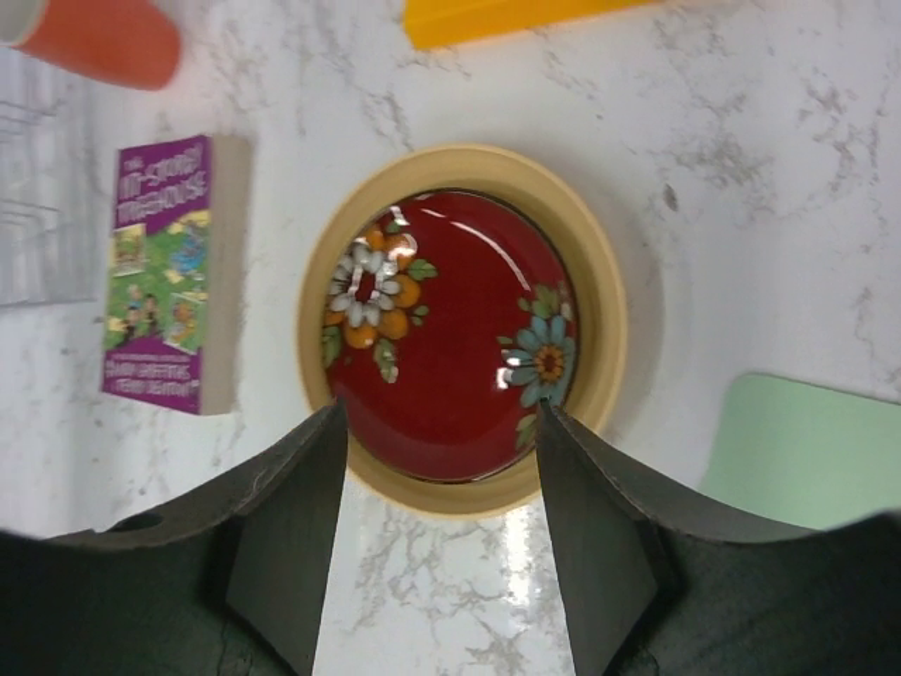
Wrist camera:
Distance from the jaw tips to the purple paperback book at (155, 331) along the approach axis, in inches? about 7.5 in
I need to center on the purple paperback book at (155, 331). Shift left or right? left
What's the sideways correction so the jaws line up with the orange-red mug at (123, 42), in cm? left 23.2 cm
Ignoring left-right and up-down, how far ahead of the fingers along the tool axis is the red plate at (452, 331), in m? about 0.120 m
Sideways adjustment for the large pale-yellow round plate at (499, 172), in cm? right 3.0 cm
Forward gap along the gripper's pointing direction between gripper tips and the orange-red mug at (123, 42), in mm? about 341 mm
